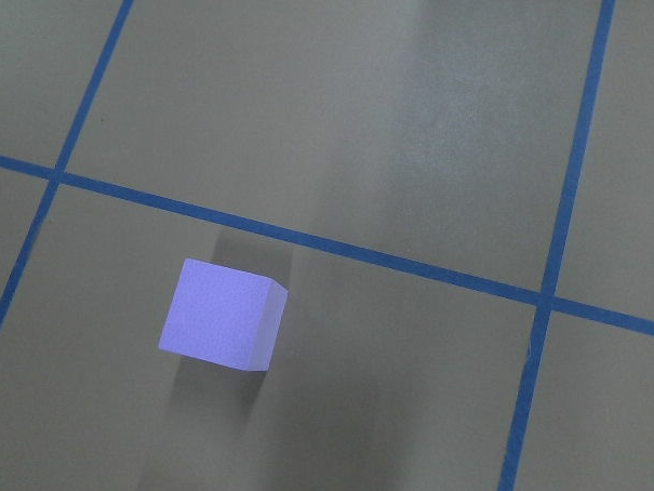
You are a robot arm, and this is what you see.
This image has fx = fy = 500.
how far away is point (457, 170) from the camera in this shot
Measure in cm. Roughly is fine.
39cm.
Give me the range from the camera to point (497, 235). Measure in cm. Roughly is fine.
37cm.
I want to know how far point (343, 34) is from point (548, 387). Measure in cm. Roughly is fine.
32cm.
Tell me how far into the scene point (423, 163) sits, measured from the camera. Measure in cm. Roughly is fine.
39cm.
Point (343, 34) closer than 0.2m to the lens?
Nope.
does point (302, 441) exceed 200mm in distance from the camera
Yep.
